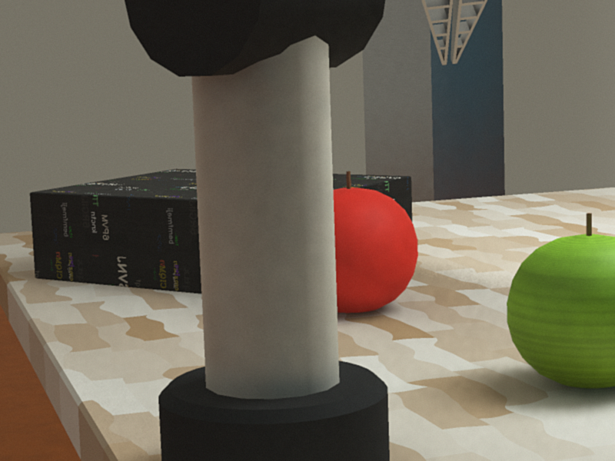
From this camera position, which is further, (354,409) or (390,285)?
(390,285)

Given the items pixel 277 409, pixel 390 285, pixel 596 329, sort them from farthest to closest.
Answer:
pixel 390 285 > pixel 596 329 > pixel 277 409

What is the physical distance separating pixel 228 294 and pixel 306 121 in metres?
0.067

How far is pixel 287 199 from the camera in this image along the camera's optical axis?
48.1cm

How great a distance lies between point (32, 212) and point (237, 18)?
530mm

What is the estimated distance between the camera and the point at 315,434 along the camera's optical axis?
0.476m

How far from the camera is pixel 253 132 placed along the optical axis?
477 mm

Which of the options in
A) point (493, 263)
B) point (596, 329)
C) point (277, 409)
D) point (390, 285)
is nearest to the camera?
point (277, 409)

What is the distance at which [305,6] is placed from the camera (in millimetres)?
467

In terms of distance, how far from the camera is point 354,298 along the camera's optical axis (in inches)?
30.67

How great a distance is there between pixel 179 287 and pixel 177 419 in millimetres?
405

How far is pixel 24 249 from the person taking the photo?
1102 millimetres

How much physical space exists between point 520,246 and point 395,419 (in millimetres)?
467

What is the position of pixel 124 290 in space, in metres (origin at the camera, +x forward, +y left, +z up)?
(0.904, 0.120, -0.040)

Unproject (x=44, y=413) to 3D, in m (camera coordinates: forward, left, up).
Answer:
(3.017, 0.576, -0.402)

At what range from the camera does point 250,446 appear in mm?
474

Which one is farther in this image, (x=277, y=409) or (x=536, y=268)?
(x=536, y=268)

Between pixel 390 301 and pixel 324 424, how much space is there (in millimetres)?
325

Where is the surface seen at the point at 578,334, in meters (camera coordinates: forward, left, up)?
(0.590, -0.116, -0.045)

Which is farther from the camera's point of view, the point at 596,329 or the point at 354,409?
the point at 596,329

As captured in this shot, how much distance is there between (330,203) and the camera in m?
0.498

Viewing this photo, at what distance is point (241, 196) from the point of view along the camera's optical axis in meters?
0.481

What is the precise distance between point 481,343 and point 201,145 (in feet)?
0.905
